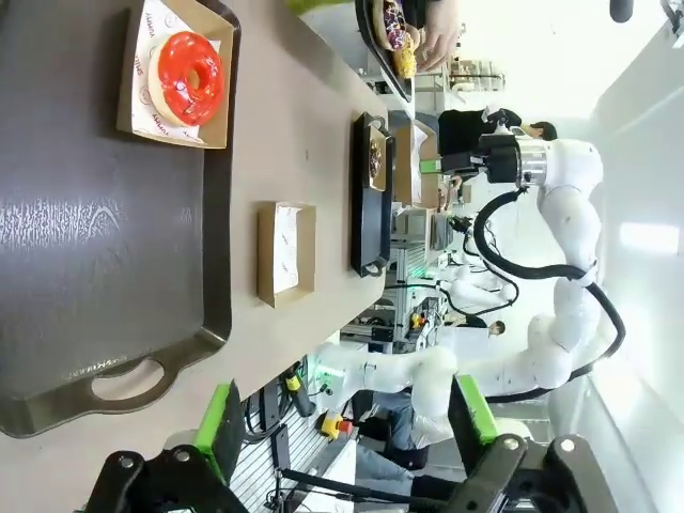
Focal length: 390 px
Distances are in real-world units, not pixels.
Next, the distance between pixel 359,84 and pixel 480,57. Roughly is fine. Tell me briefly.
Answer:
Straight line: 4.0 m.
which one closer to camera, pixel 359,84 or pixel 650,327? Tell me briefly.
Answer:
Closer: pixel 359,84
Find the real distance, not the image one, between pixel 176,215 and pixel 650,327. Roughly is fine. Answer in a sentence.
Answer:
It's about 3.6 m.
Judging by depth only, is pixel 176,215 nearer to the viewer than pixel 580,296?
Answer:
yes
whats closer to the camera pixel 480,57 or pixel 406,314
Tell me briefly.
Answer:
Pixel 406,314, I think.
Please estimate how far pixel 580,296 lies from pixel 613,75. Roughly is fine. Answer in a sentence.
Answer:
It's about 4.4 m.
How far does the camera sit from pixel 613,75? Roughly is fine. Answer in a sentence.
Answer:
I'd estimate 3.3 m.
